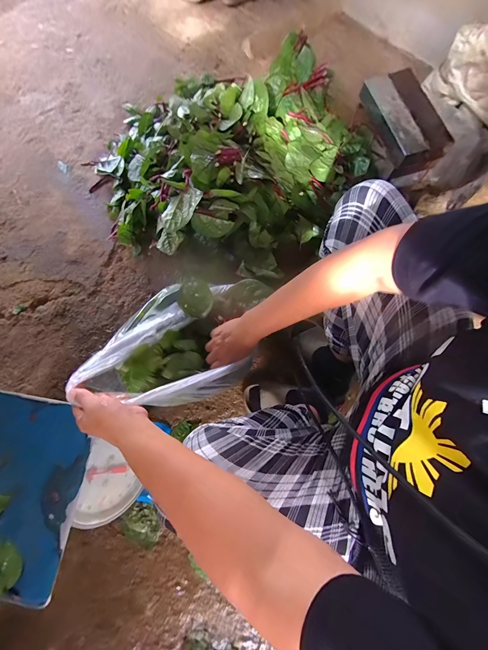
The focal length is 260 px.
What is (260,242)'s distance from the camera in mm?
820

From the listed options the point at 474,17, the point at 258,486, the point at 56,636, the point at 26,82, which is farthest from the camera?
the point at 26,82

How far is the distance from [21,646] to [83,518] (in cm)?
39.6

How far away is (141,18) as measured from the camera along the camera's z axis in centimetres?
115.6

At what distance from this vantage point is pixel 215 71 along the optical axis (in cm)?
110.8

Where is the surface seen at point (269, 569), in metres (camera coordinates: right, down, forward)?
(0.024, 0.225, 0.241)

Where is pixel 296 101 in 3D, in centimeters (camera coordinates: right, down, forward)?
(18.2, -77.3, 90.1)

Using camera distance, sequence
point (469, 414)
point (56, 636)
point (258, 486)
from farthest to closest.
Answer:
point (56, 636) → point (258, 486) → point (469, 414)

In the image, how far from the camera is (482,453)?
18.8 cm

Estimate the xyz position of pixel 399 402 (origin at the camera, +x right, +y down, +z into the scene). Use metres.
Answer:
(0.184, 0.091, 0.308)

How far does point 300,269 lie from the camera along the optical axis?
860 mm

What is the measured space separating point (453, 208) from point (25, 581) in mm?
1272

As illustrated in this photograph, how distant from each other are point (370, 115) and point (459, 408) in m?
1.008

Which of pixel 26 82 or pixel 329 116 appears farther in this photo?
pixel 26 82

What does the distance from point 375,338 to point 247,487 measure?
0.980ft

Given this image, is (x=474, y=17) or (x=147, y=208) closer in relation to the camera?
(x=147, y=208)

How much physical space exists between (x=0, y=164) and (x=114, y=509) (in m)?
1.259

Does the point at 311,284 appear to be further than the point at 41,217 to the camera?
No

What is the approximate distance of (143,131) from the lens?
0.951 m

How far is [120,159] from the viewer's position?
2.920ft

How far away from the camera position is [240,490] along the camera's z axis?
0.306 metres

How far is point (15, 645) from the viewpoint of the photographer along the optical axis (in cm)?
60.8

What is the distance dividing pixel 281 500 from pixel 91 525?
46.5 cm
